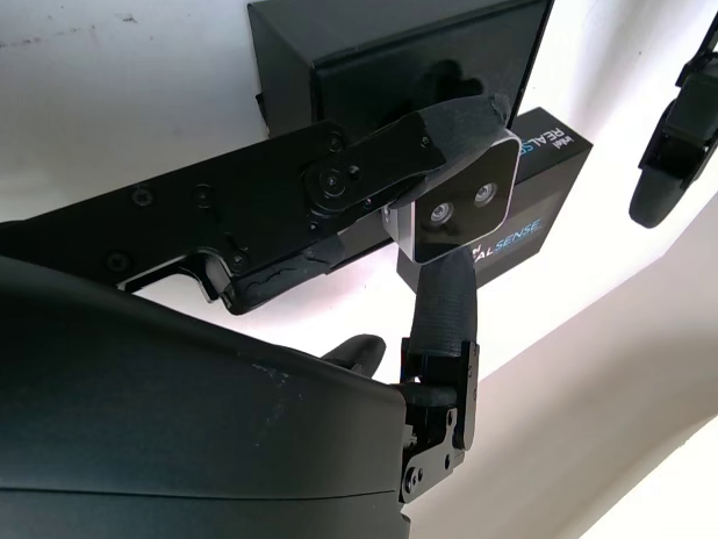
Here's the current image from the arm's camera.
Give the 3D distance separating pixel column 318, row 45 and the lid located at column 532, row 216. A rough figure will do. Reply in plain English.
distance from pixel column 318, row 45 to the lid located at column 532, row 216 is roughly 18 cm
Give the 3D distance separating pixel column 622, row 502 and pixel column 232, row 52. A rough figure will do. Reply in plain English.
distance from pixel column 622, row 502 to pixel column 232, row 52 is roughly 92 cm
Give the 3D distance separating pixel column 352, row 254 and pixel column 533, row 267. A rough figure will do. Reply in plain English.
distance from pixel column 352, row 254 to pixel column 533, row 267 is roughly 33 cm
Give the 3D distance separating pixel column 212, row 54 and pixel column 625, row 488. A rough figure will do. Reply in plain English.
distance from pixel column 212, row 54 to pixel column 625, row 488 is roughly 98 cm
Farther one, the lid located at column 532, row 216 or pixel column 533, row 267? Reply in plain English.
Seen from the camera, of the lid located at column 532, row 216 and pixel column 533, row 267 the further one is pixel column 533, row 267.
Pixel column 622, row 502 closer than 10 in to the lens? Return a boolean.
false
